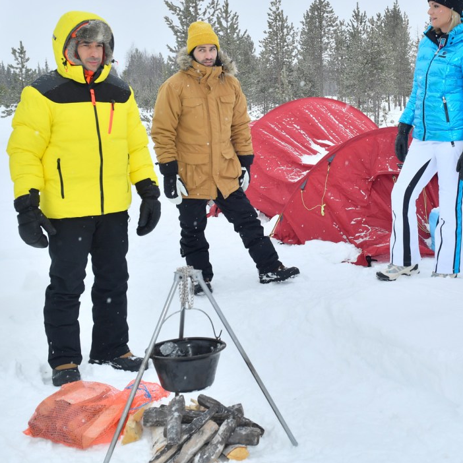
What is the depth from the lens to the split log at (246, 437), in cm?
233.0
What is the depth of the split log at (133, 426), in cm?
242.0
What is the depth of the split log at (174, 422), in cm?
231.1
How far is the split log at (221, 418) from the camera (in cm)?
244.5
